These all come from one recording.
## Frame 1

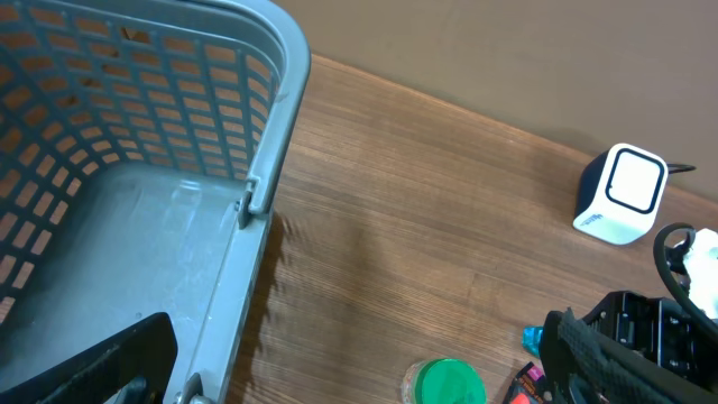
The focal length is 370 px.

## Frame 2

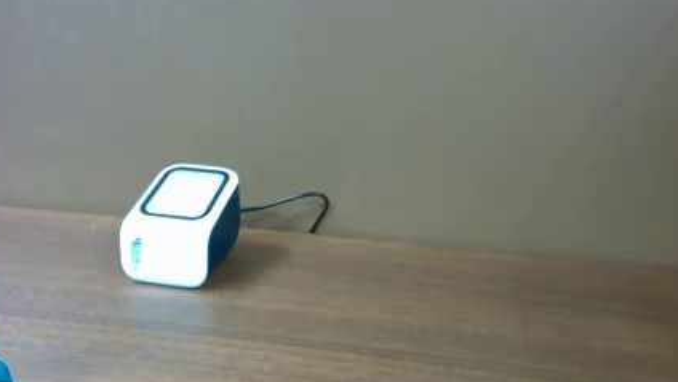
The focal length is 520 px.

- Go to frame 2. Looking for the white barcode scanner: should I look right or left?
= left
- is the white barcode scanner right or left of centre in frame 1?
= right
